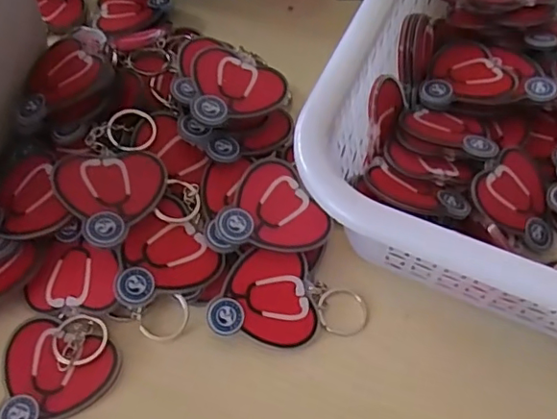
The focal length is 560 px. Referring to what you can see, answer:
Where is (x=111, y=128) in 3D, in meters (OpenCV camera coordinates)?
(-0.087, -0.042, 0.293)

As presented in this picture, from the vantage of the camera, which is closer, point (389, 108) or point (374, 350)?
point (374, 350)

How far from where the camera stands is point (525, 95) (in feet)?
1.04

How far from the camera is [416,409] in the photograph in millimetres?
252

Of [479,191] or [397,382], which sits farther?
[479,191]

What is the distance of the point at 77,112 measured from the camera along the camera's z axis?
0.29 metres

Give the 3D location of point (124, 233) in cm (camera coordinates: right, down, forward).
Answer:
(-7.1, 1.1, 26.0)

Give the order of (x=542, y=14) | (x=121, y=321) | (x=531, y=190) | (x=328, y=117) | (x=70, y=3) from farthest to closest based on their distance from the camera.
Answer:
1. (x=70, y=3)
2. (x=542, y=14)
3. (x=531, y=190)
4. (x=121, y=321)
5. (x=328, y=117)

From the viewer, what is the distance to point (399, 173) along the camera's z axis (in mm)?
287

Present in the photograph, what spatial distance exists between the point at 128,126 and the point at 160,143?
2.0cm

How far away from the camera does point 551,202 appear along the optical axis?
0.981 ft

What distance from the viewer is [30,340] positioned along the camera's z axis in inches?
10.21

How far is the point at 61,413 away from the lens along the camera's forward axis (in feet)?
0.80

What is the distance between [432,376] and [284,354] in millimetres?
69

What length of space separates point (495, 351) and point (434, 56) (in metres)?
0.17

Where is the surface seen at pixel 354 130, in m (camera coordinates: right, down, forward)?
(0.038, -0.039, 0.279)

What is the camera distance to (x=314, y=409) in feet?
0.82

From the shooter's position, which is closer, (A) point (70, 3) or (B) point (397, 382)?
(B) point (397, 382)

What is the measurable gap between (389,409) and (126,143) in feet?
0.61

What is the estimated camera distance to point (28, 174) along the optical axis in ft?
0.94

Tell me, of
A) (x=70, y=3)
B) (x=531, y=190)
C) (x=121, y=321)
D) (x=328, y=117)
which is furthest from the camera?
(x=70, y=3)

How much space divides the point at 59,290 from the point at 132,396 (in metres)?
0.06

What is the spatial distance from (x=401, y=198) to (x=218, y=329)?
0.11m
